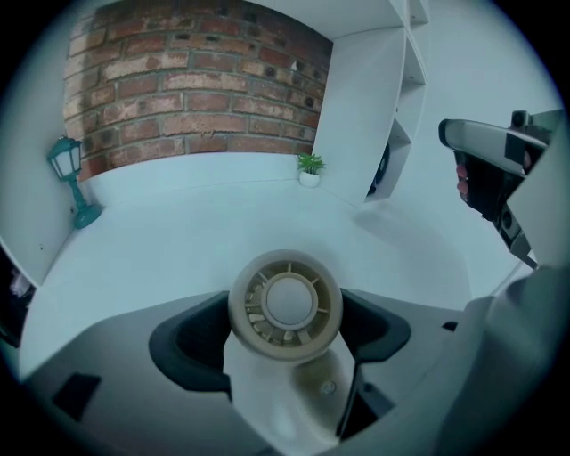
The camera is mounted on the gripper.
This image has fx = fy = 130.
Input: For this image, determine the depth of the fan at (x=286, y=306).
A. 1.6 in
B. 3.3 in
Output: B. 3.3 in
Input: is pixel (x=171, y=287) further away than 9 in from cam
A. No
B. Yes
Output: A. No
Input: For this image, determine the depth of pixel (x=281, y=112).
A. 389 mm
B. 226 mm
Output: A. 389 mm
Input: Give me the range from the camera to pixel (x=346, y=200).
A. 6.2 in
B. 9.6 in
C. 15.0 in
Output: C. 15.0 in
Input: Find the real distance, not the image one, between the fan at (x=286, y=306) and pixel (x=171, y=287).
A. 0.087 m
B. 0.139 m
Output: B. 0.139 m
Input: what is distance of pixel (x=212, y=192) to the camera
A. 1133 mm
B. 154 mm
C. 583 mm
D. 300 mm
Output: D. 300 mm
